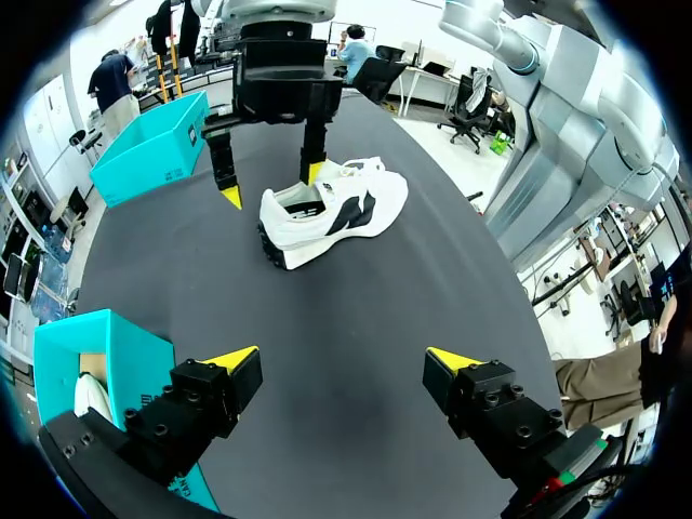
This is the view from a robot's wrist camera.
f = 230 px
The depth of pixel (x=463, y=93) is 6 feet.
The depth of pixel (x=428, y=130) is 8 feet.
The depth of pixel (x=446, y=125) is 8 feet.
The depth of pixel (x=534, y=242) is 2 feet.
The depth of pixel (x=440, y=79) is 7 feet.
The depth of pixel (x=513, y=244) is 2 feet.
